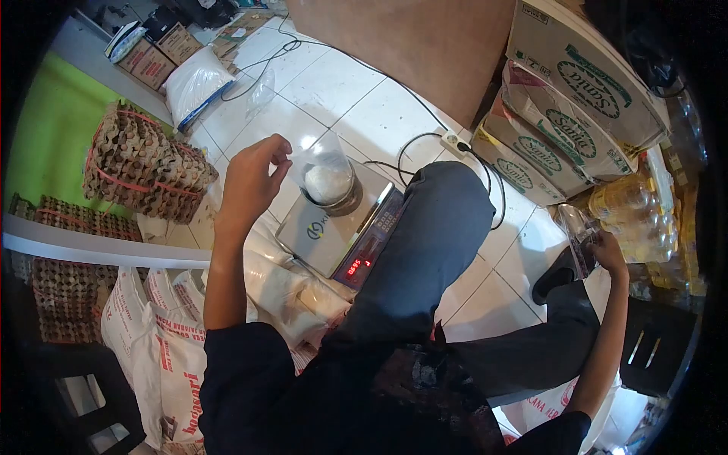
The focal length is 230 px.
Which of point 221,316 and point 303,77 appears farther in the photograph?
point 303,77

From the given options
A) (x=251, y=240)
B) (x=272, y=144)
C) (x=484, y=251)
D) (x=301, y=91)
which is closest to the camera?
(x=272, y=144)

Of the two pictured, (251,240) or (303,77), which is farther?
(303,77)

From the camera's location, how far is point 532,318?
0.606 metres

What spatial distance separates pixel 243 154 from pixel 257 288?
0.433 m

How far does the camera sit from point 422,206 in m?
0.263

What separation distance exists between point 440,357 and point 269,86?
1275 mm

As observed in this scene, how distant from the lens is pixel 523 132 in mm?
470

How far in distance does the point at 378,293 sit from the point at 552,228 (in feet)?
2.560

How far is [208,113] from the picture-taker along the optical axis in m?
1.037

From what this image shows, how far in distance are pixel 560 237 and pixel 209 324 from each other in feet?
3.499

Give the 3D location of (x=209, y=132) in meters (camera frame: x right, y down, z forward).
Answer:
(-0.818, -0.507, 1.000)

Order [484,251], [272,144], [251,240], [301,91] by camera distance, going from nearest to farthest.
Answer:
[272,144] → [251,240] → [484,251] → [301,91]

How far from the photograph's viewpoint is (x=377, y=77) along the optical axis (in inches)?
34.14

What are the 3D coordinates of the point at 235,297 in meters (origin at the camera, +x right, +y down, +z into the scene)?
(-0.181, 0.104, 0.294)

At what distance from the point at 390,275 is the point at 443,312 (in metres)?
0.505

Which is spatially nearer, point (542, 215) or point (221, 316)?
point (221, 316)

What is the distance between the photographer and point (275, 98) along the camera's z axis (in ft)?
3.085

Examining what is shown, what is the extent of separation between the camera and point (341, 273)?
0.668m

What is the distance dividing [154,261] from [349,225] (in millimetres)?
625

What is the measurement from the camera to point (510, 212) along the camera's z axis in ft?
2.286

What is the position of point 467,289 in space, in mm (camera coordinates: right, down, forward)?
(358, 211, 692)

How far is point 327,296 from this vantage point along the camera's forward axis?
66.5 cm
